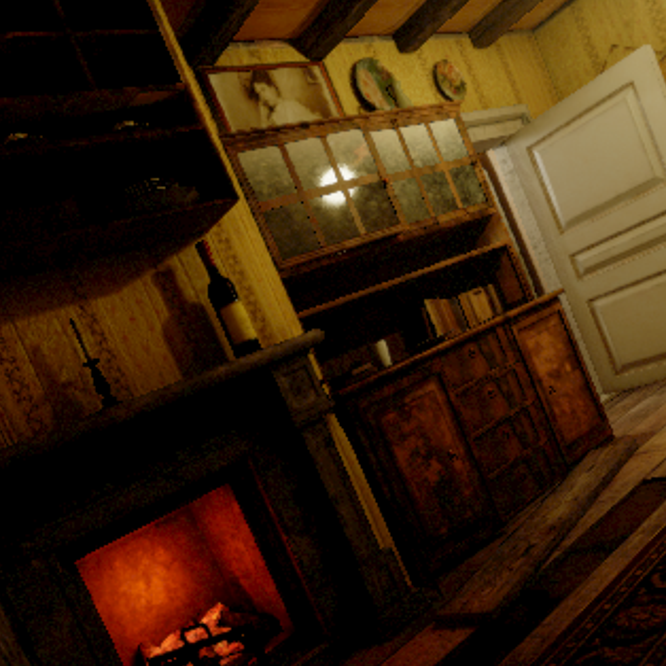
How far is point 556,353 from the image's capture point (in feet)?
13.2

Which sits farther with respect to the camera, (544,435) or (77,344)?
(544,435)

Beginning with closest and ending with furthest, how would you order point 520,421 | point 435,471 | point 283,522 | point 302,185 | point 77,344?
point 77,344 < point 283,522 < point 435,471 < point 302,185 < point 520,421

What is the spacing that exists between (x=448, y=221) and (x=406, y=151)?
441 mm

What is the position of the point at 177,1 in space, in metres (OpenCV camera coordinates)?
(-0.74, -1.52, 3.47)

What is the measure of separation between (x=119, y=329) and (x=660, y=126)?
12.6 feet

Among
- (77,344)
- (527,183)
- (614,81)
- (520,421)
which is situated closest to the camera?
(77,344)

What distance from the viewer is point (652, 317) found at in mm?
5004

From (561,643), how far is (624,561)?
1.86ft

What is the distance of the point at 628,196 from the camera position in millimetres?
4956

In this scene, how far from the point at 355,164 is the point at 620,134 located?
2.27 meters

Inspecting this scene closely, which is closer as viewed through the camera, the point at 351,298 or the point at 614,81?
the point at 351,298

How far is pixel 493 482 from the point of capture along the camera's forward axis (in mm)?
3381

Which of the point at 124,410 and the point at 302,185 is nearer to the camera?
the point at 124,410

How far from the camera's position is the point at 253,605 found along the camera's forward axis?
2.77 meters

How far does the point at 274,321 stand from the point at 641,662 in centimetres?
185

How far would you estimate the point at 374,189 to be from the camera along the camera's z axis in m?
3.61

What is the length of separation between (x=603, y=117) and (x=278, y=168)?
271 centimetres

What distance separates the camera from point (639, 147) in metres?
4.83

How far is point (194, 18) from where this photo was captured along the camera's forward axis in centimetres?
366

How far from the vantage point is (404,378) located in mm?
3135

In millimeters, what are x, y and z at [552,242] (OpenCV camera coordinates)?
(1655, -636, 5413)

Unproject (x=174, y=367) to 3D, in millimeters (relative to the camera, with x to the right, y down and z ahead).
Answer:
(-601, 144, 2564)
